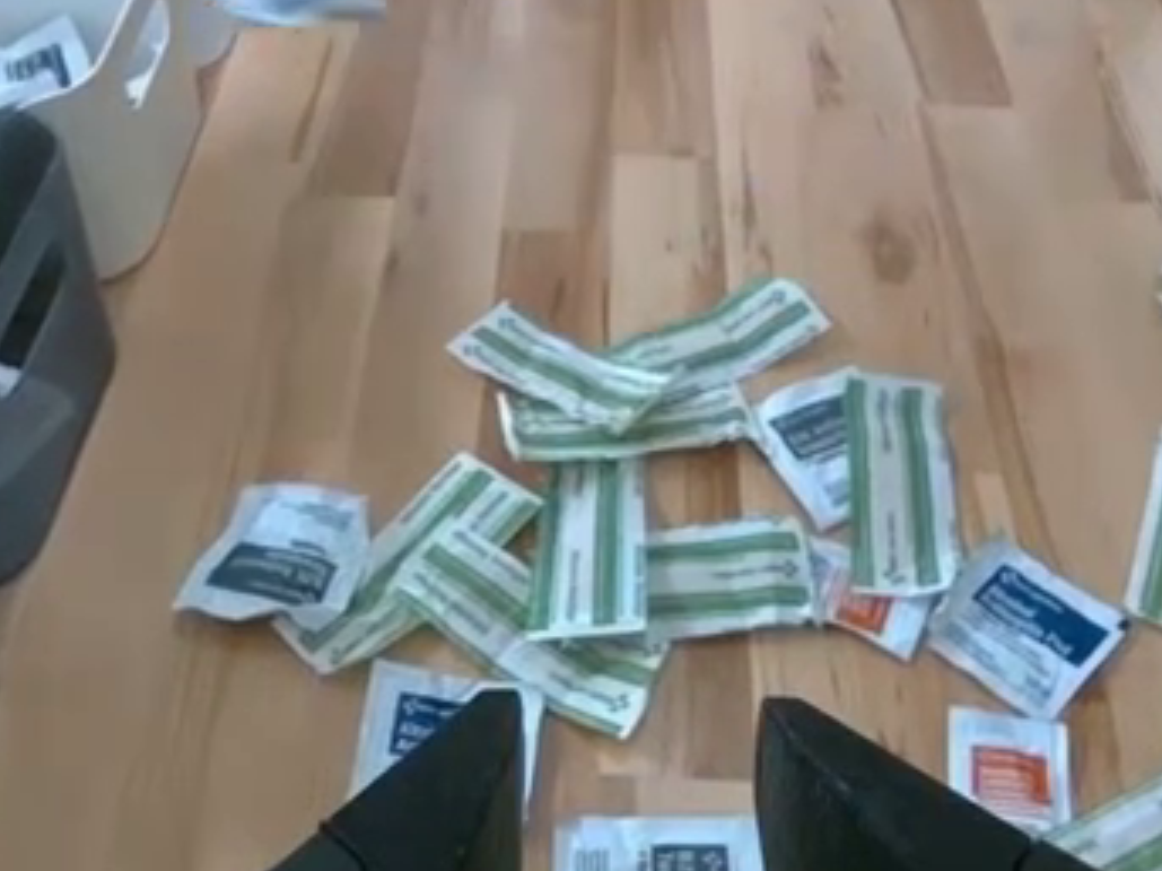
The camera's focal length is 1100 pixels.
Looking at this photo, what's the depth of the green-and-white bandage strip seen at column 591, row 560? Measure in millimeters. About 335mm.
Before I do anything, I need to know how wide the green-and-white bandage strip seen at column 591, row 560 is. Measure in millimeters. Looks like 32mm.
